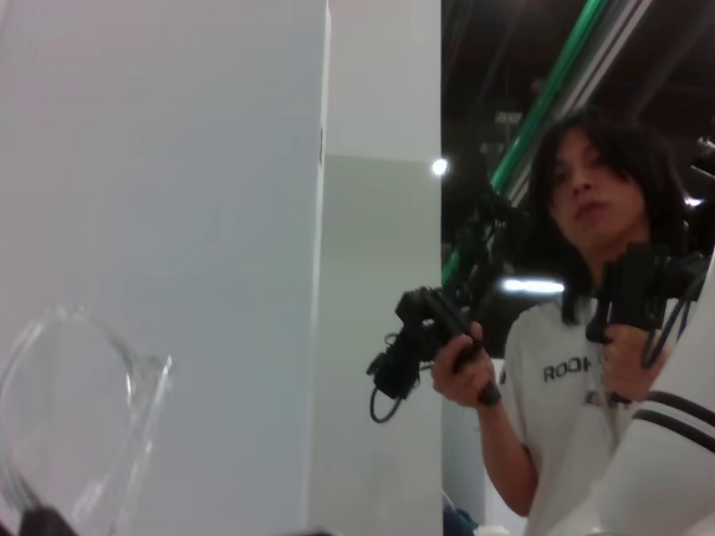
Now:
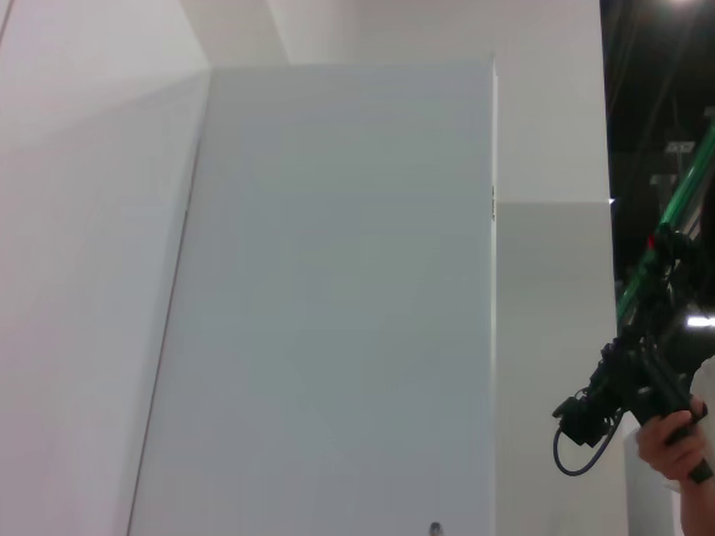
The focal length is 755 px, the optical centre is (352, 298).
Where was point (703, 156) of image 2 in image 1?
[529, 126]
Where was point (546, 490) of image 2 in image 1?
[367, 440]
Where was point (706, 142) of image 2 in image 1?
[532, 113]
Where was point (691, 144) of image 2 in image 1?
[519, 116]
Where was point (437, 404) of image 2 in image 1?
[254, 353]
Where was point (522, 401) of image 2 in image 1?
[349, 354]
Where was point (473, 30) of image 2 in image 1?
out of view
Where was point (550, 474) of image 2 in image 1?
[372, 425]
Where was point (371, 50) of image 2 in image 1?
out of view
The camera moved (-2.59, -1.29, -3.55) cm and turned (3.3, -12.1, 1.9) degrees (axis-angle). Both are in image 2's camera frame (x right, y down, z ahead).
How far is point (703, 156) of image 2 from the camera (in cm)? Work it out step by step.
Match in image 1: (529, 126)
Lens distortion: small
With the camera's turn undone = (529, 126) rotated by (-3.3, 12.1, -1.9) degrees = (700, 151)
Parallax in y = 151 - 156 = -5 px, too small to triangulate
Estimated depth: about 404.2 cm
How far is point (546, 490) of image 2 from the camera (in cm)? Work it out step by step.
Match in image 1: (367, 440)
Lens distortion: small
With the camera's turn undone = (367, 440) rotated by (-3.3, 12.1, -1.9) degrees = (537, 487)
Parallax in x = 537 - 546 = -9 px, too small to triangulate
Estimated depth: about 175.0 cm
